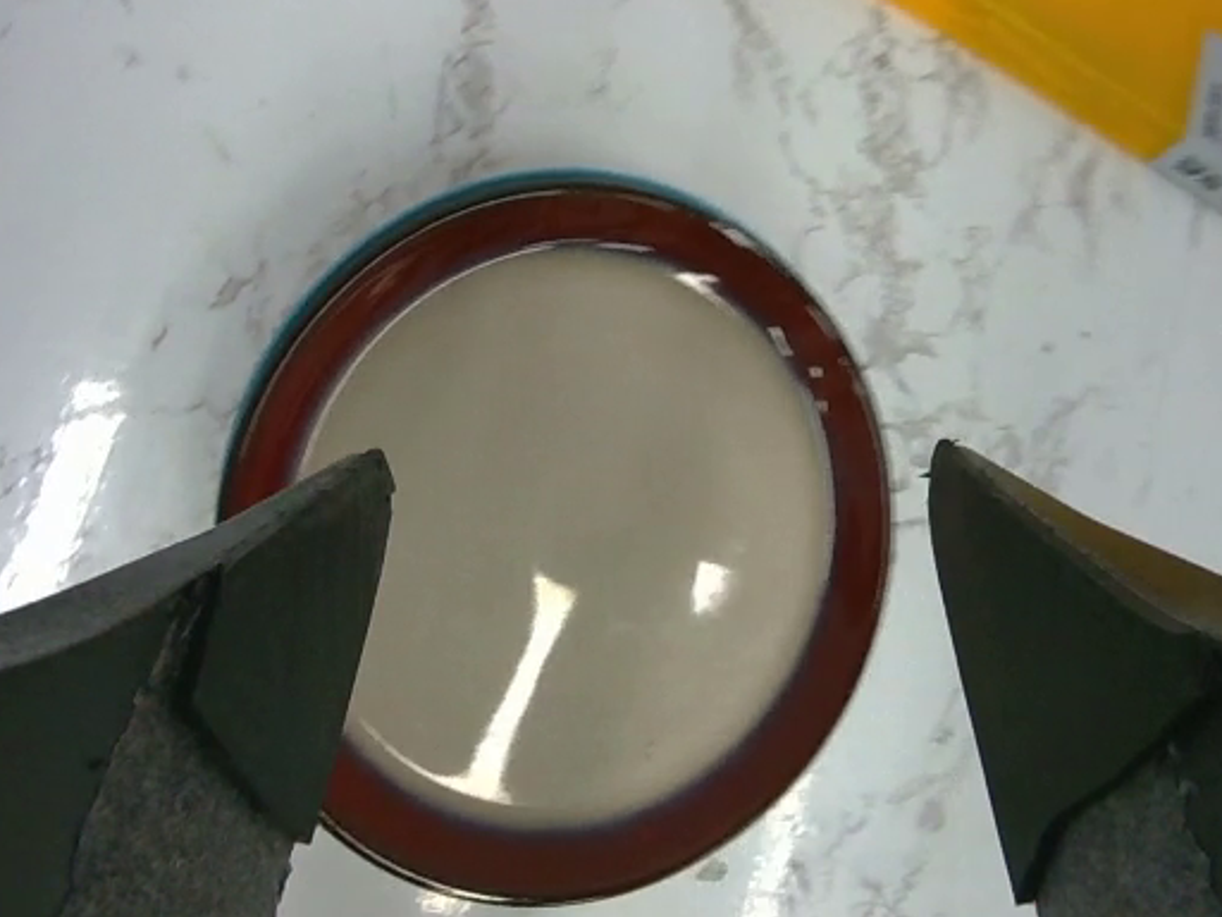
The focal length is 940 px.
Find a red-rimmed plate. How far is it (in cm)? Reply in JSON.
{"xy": [616, 411], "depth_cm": 29.9}
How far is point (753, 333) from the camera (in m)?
0.306
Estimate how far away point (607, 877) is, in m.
0.263
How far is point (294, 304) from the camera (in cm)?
26.6
